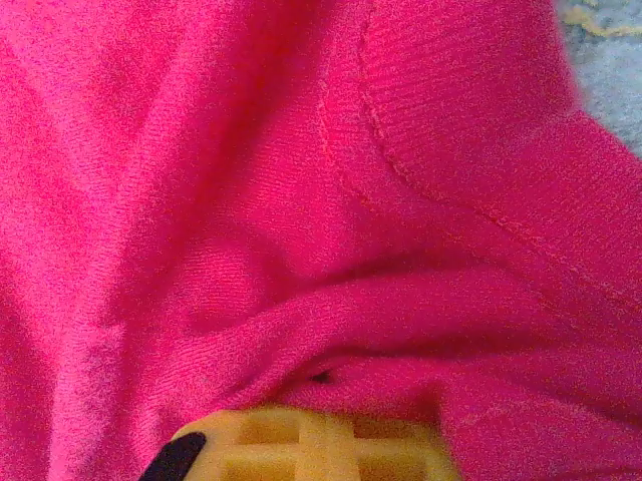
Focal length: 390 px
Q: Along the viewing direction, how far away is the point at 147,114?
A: ~8.6 centimeters
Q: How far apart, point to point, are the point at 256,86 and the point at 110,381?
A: ~7.4 centimeters
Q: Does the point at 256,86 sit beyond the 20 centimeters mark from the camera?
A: no
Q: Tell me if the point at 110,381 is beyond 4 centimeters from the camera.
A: yes
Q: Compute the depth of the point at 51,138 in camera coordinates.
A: ~9.7 centimeters
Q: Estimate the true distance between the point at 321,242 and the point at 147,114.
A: ~4.8 centimeters
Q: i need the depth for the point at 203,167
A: ~8.1 centimeters
